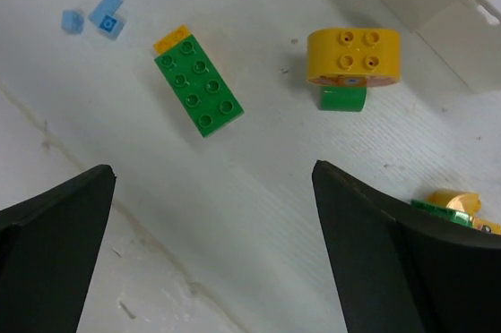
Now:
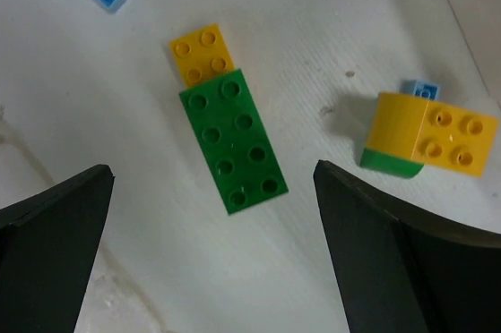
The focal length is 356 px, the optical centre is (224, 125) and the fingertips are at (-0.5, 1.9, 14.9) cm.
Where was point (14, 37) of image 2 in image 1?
[50, 70]
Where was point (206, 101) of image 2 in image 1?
[172, 58]
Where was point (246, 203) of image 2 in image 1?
[212, 124]
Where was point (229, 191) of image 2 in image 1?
[199, 116]
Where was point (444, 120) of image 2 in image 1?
[349, 38]
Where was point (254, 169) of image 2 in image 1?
[213, 97]
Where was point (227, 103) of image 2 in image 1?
[186, 56]
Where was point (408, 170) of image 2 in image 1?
[358, 102]
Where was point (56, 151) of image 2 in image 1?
[86, 146]
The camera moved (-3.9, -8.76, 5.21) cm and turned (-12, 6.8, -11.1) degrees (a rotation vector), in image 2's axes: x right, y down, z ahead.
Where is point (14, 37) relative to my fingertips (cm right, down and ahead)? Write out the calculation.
Same point in image 1: (50, 70)
Lens distortion: small
Corrected for the turn = (50, 70) rotated by (12, -6.8, 11.1) degrees = (3, -59)
Parallax in y = -59 - 37 = -96 px
Pixels from centre = -59 - 125 = -184 px
Depth = (focal length * move down - pixels from centre * move ahead) / parallax = (356 * (-8.76) - (-184) * 5.21) / (-96) = (-3118.56 - (-958.64)) / (-96) = -2159.92 / (-96) = 22.5 cm
Right of the camera: about -13.5 cm
Down from the camera: about -5.7 cm
From the fingertips = (right, down, depth) - fingertips = (-13.5, -5.7, 22.5) - (-0.5, 1.9, 14.9) = (-13.0, -7.6, 7.6) cm
Is that point where the fingertips would close? no
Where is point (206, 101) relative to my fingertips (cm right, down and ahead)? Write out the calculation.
Same point in image 1: (172, 58)
Lens distortion: small
Corrected for the turn = (172, 58) rotated by (12, -6.8, 11.1) degrees = (146, -40)
Parallax in y = -40 - 101 = -141 px
Pixels from centre = -40 - 125 = -165 px
Depth = (focal length * move down - pixels from centre * move ahead) / parallax = (356 * (-8.76) - (-165) * 5.21) / (-141) = (-3118.56 - (-859.65)) / (-141) = -2258.91 / (-141) = 16.0 cm
Right of the camera = (x - centre x) * depth / focal length = (206 - 224) * 16.0 / 356 = -0.8 cm
Down from the camera = (y - centre y) * depth / focal length = (101 - 125) * 16.0 / 356 = -1.1 cm
From the fingertips = (right, down, depth) - fingertips = (-0.8, -1.1, 16.0) - (-0.5, 1.9, 14.9) = (-0.3, -3.0, 1.1) cm
Is that point where the fingertips would close? no
